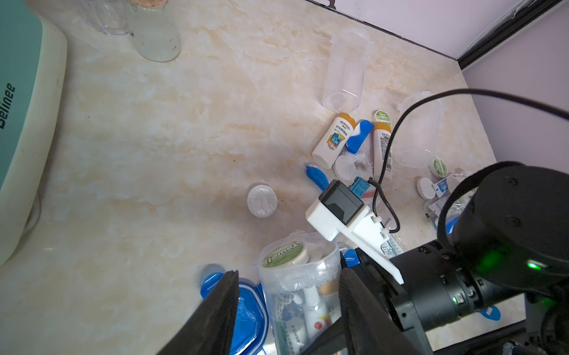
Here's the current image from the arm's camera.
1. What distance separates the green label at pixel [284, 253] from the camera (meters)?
0.179 m.
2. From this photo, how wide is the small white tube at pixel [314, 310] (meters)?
0.019 m.
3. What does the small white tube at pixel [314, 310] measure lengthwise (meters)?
0.035 m.
